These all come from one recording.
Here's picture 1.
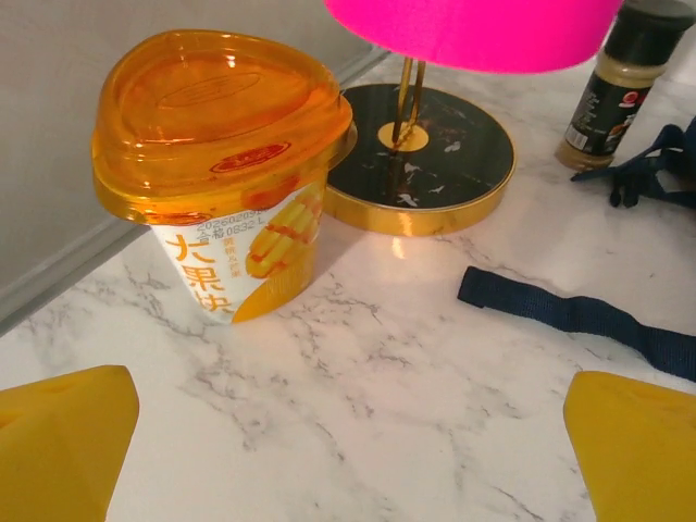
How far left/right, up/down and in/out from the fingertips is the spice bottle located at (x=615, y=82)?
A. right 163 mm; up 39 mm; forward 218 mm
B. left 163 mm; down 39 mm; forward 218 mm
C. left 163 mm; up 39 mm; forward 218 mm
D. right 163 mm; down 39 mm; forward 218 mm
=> A
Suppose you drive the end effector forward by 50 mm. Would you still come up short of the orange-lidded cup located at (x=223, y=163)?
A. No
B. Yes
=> B
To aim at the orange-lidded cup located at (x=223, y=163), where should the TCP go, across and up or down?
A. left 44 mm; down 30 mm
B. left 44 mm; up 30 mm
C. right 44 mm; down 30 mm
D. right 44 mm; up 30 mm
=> B
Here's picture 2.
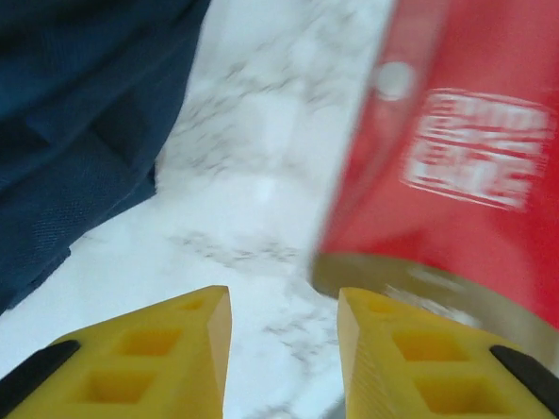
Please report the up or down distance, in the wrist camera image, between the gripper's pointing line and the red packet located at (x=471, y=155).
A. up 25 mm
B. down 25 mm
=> A
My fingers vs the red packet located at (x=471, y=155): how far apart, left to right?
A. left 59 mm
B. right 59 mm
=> B
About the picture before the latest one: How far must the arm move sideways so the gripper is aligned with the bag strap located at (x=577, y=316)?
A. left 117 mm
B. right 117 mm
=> B
